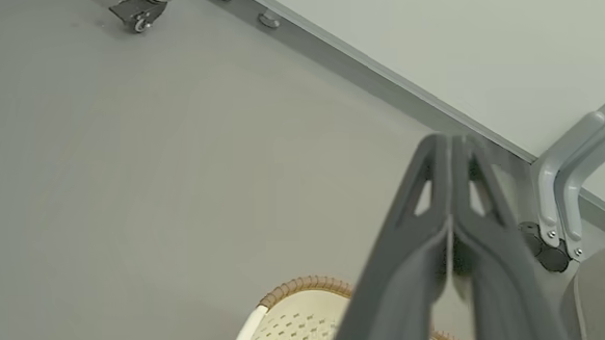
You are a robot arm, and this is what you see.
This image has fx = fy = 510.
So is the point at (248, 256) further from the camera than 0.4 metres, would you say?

Yes

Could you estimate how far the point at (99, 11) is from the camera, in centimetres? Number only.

77.6

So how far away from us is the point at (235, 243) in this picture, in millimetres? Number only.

654

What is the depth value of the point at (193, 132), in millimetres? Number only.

726

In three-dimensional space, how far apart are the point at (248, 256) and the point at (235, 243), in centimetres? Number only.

2.2

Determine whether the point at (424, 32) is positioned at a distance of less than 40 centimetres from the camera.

No

